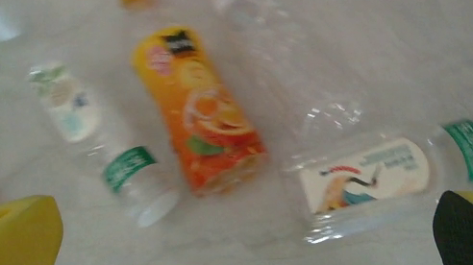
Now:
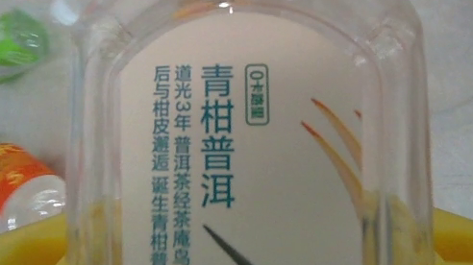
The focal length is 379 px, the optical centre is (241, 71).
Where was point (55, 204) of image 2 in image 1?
out of view
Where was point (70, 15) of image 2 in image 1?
[7, 31]
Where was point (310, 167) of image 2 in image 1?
out of view
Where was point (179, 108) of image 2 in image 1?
out of view
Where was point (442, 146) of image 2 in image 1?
hidden
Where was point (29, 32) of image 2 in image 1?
out of view
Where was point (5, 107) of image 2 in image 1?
out of view
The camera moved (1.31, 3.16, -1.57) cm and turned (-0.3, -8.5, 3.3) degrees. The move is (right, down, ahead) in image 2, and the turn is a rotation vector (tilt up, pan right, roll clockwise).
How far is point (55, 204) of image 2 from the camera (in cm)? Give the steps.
In image 1: out of view, so can't triangulate
Estimated depth ≈ 34.0 cm
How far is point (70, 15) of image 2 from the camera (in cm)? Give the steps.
In image 1: (7, 31)
Lens distortion: small
Without the rotation = (7, 31) rotated by (0.3, 8.5, -3.3) degrees = (77, 43)
Disparity in y = 43 - 15 = 28 px
Pixels from centre = 43 - 71 = -28 px
Depth = (focal length × move down - pixels from centre × move ahead) / disparity = (379 × 3.16 - (-28) × (-1.57)) / 28 = (1197.64 - 43.96) / 28 = 1153.68 / 28 = 41.2 cm
